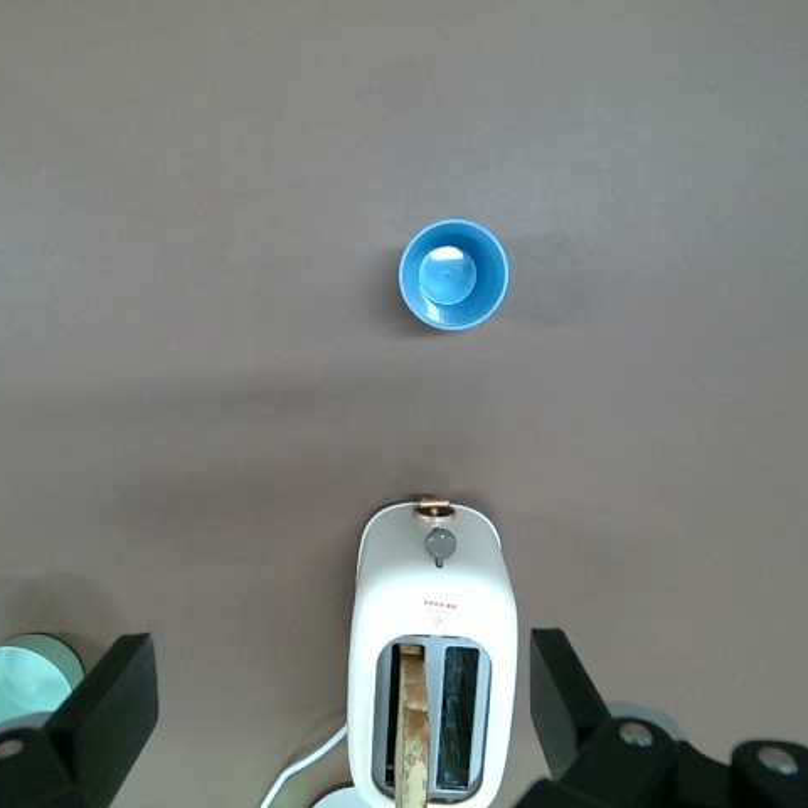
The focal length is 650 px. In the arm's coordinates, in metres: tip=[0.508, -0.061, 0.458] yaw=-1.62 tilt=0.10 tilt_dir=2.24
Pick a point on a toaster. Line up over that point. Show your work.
Toaster: pixel (435, 657)
Going straight down, the gripper lands at: (405, 382)
Gap right in the picture ≈ 0.026 m
Gap up in the picture ≈ -0.199 m
Picture right, in the arm's axes = (cos(yaw), sin(yaw)) = (cos(-1.62), sin(-1.62)) = (-0.049, -0.999)
Picture up, in the arm's axes = (-sin(yaw), cos(yaw)) = (0.999, -0.049)
Move = gap right × picture right + gap up × picture up = 0.026 × (-0.049, -0.999) + (-0.199) × (0.999, -0.049) = (-0.200, -0.016) m
Goal = tip + move = (0.508, -0.061) + (-0.200, -0.016) = (0.308, -0.077) m
Distance to move = √((-0.200)² + (-0.016)²) = 0.201 m
Lined up to begin with (within 0.02 m)? 0.201 ≥ 0.02, so no
